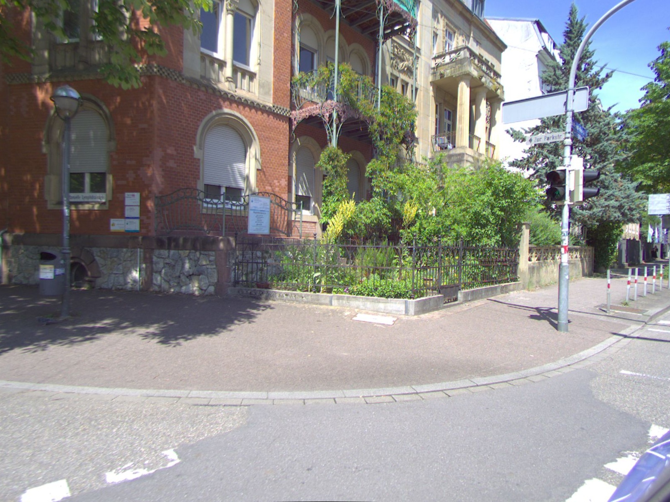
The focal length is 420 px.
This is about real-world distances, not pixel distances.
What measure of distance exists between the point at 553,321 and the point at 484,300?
1979mm

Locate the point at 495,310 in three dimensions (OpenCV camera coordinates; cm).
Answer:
(344, 123, 902)

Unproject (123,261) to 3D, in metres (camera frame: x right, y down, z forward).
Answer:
(-5.17, 0.24, 10.04)

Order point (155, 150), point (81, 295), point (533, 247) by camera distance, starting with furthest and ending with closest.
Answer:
point (533, 247)
point (155, 150)
point (81, 295)

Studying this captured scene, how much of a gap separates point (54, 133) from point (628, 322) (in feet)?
46.2

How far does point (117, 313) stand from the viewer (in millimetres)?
7426

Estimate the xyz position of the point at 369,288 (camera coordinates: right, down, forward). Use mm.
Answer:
(696, 721, 8316)

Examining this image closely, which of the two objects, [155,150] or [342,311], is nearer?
[342,311]

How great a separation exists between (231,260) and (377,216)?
16.5 ft

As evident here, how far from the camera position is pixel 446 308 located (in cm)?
886

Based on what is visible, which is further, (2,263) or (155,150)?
(2,263)

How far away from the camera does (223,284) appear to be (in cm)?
934

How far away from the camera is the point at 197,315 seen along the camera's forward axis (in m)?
7.48

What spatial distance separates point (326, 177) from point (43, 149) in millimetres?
7389

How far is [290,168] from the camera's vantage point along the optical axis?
44.4ft

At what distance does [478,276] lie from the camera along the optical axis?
11301 millimetres

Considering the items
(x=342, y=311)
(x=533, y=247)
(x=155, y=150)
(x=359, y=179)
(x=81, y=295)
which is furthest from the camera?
(x=359, y=179)

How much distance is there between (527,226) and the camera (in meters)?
13.4

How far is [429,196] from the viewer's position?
14443 millimetres

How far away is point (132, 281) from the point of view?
9.97 m

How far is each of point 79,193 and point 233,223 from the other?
13.0 ft

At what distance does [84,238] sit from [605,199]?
64.5 feet

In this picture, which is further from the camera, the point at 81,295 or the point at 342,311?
the point at 81,295
